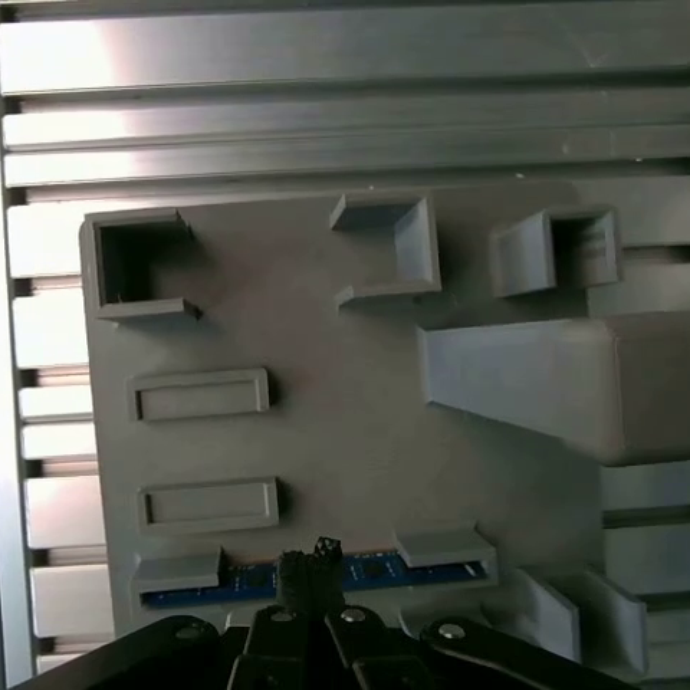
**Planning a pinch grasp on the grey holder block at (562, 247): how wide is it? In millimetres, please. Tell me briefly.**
The grey holder block at (562, 247) measures 50 mm across.

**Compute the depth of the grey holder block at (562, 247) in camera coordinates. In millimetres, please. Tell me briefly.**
Measured from the camera, the grey holder block at (562, 247) is 230 mm away.

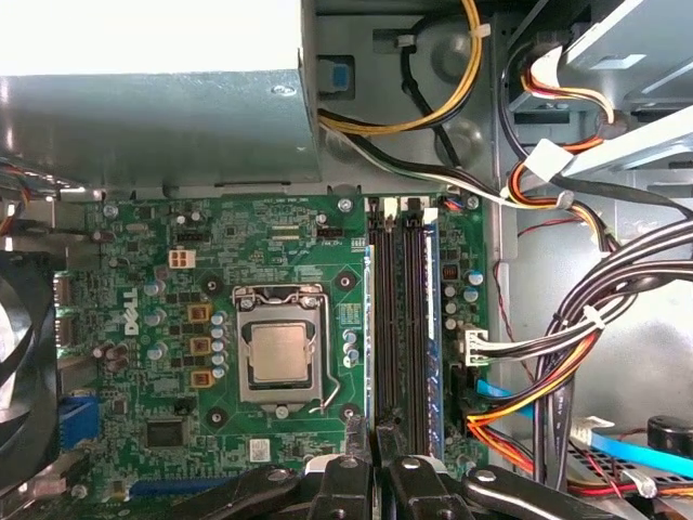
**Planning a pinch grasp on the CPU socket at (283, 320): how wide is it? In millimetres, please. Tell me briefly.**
The CPU socket at (283, 320) measures 50 mm across.

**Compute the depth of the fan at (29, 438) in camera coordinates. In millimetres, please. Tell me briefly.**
Measured from the camera, the fan at (29, 438) is 179 mm away.

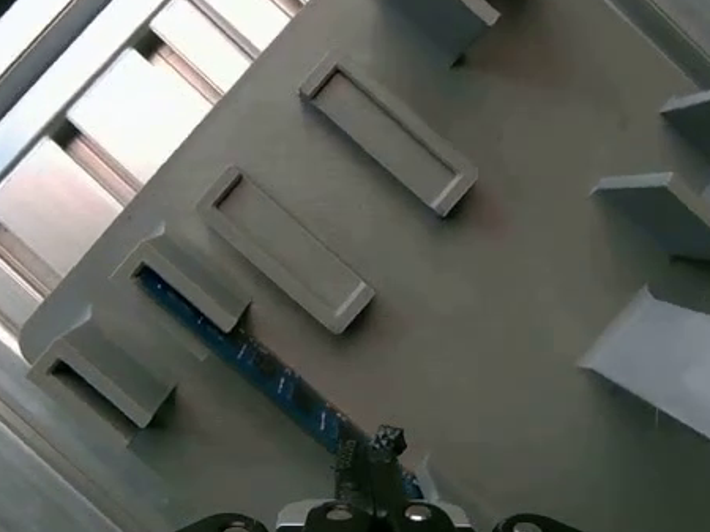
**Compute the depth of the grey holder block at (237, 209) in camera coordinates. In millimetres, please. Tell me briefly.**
Measured from the camera, the grey holder block at (237, 209) is 188 mm away.

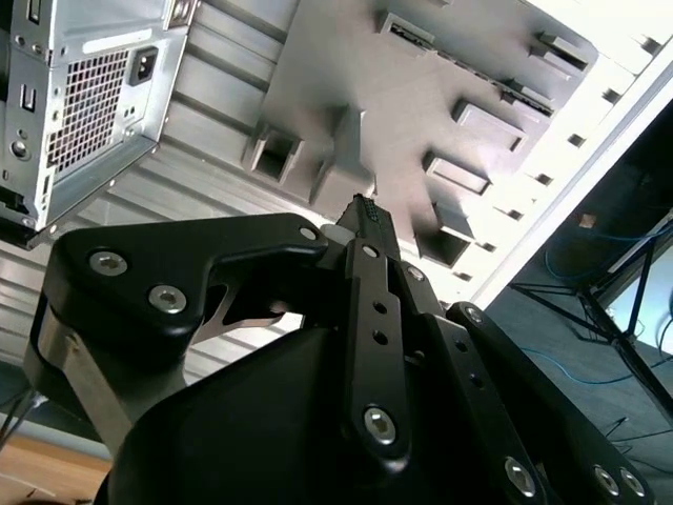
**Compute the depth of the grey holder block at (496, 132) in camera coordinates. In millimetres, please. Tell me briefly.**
Measured from the camera, the grey holder block at (496, 132) is 329 mm away.

